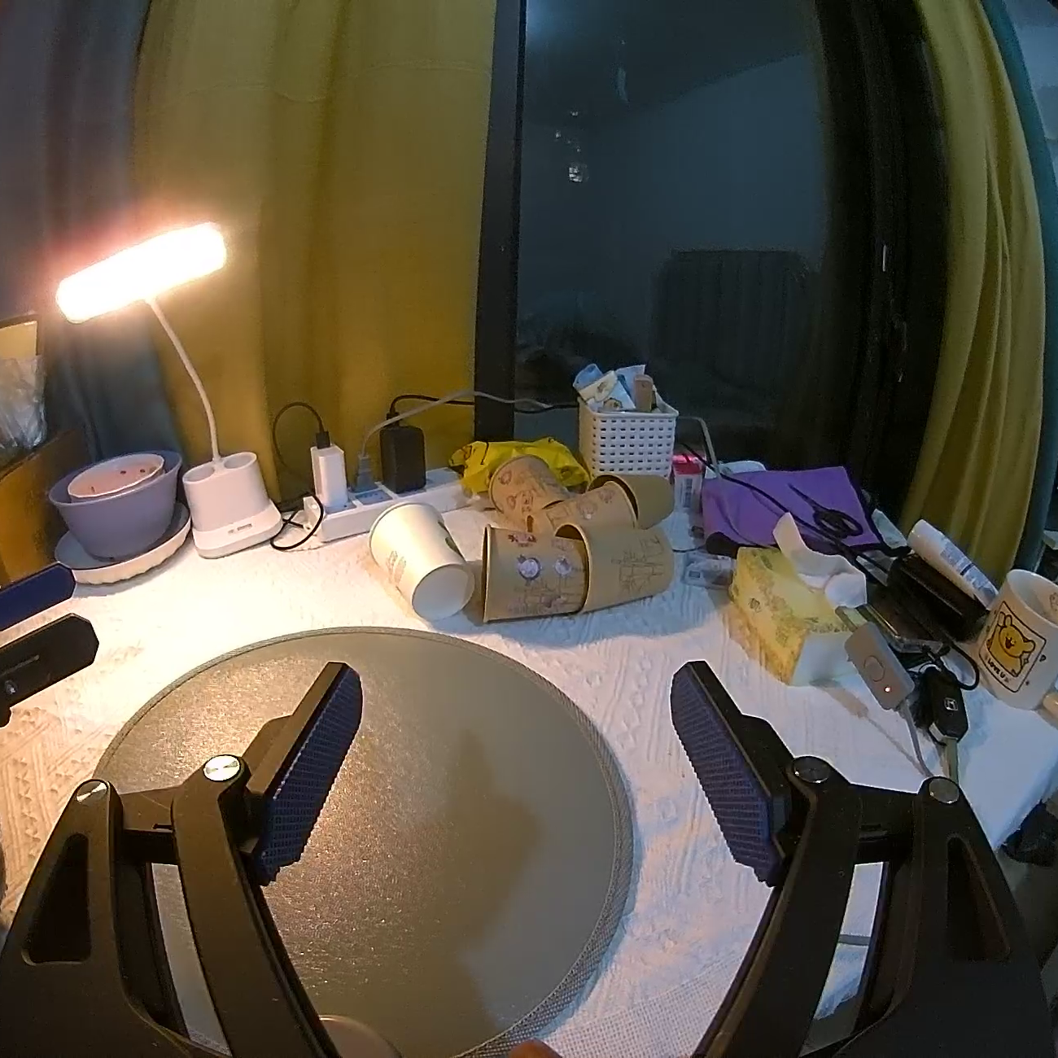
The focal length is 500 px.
<question>On the horizontal interval spanning the centers of the white cup and the lit desk lamp, which end, left or right, is the white cup at?</question>
<answer>right</answer>
<question>Measuring distance in pixels from the image's bottom edge, which of the white cup or the lit desk lamp is farther?</question>
<answer>the lit desk lamp</answer>
<question>The lit desk lamp never gets reached by a sideways scan starting at the image centre if the scan goes which way, right or left?</question>
<answer>right</answer>
